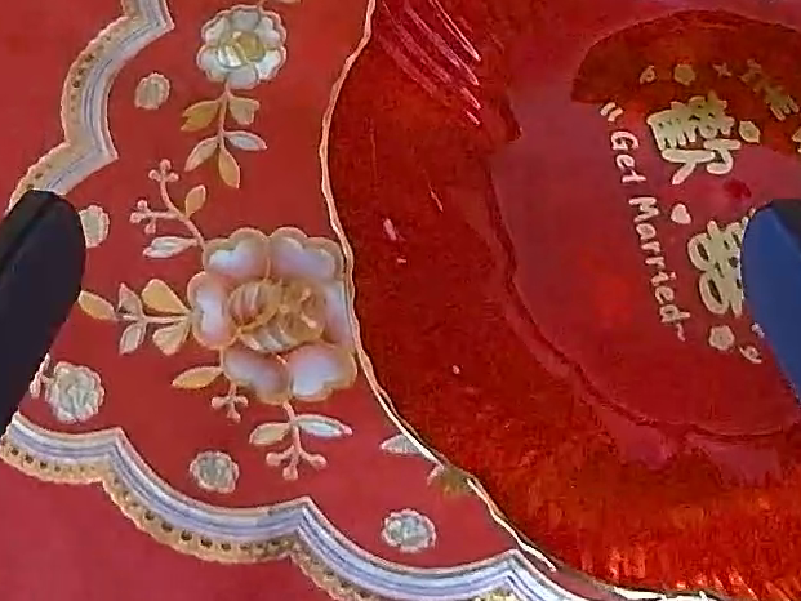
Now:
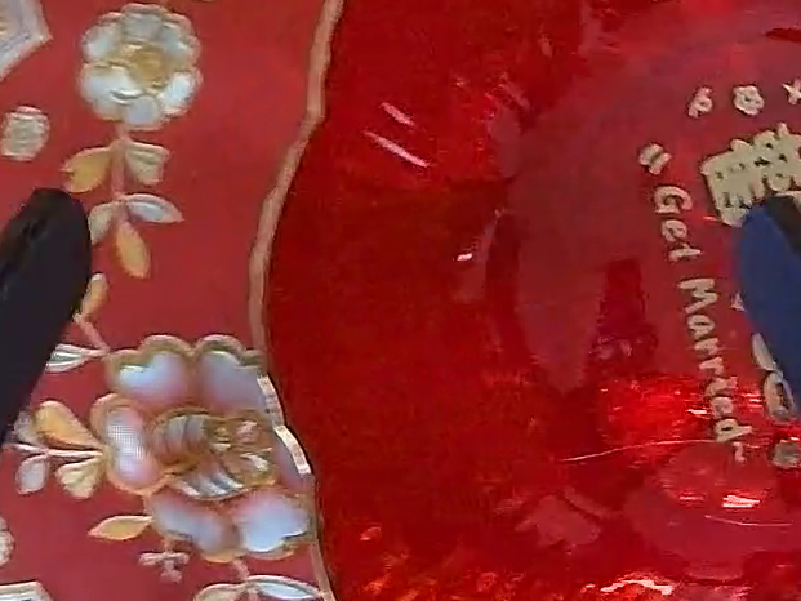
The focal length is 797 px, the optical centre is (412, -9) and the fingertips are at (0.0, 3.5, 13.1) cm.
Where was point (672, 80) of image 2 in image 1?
[624, 58]
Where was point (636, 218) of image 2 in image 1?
[597, 154]
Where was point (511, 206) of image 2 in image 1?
[503, 144]
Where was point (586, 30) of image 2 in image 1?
[556, 21]
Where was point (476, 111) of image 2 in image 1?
[476, 77]
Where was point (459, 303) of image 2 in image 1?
[465, 204]
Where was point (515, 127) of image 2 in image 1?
[504, 88]
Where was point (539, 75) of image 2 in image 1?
[521, 52]
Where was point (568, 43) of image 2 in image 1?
[542, 30]
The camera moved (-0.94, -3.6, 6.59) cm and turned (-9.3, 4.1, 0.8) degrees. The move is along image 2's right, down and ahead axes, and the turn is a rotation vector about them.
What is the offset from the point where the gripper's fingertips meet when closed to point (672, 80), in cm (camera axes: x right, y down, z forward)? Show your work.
Same point in image 1: (624, 58)
Lens distortion: small
With the camera's turn undone = (624, 58) rotated by (9.3, -4.1, -0.8) degrees = (564, -74)
Shift in y = -74 - 80 = -154 px
Pixels from centre = -74 - (-9) = -65 px
Depth = (focal length * move down - pixels from centre * move ahead) / shift = (797 * (-3.6) - (-65) * 6.59) / (-154) = (-2869.2 - (-428.35)) / (-154) = -2440.85 / (-154) = 15.8 cm
Right of the camera: about 5.4 cm
Down from the camera: about 1.8 cm
Offset = (right, down, depth) - fingertips = (5.4, 1.8, 15.8) - (0.0, 3.5, 13.1) = (5.4, -1.7, 2.7) cm
Between the fingers? no
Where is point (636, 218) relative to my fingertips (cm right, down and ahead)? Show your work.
Same point in image 1: (597, 154)
Lens distortion: significant, but it mostly cancels in the depth
With the camera's turn undone = (597, 154) rotated by (9.3, -4.1, -0.8) degrees = (536, 19)
Shift in y = 19 - 218 = -199 px
Pixels from centre = 19 - (-9) = 28 px
Depth = (focal length * move down - pixels from centre * move ahead) / shift = (797 * (-3.6) - 28 * 6.59) / (-199) = (-2869.2 - 184.52) / (-199) = -3053.72 / (-199) = 15.3 cm
Right of the camera: about 4.6 cm
Down from the camera: about 4.7 cm
Offset = (right, down, depth) - fingertips = (4.6, 4.7, 15.3) - (0.0, 3.5, 13.1) = (4.6, 1.2, 2.2) cm
Between the fingers? no
